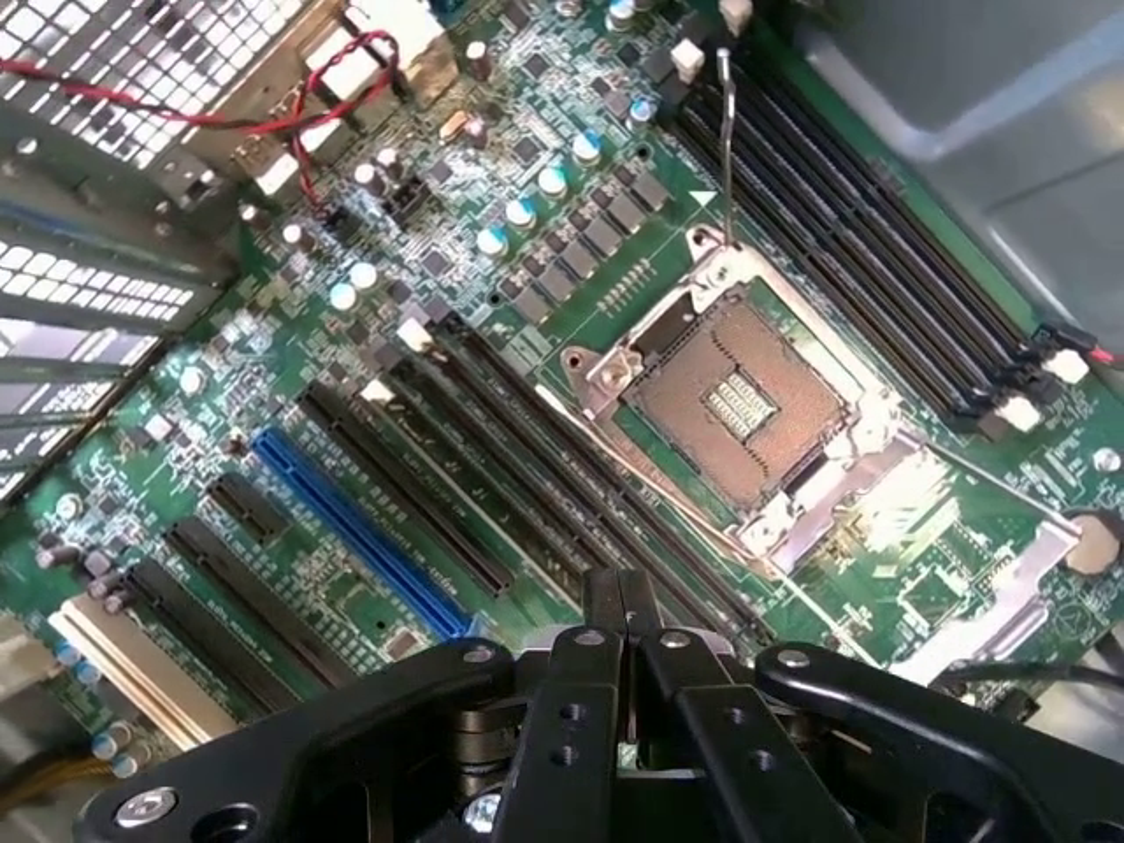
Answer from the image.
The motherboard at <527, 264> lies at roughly 221mm from the camera.
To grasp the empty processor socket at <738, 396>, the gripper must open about 57mm.
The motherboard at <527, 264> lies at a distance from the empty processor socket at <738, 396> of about 80mm.
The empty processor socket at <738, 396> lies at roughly 223mm from the camera.
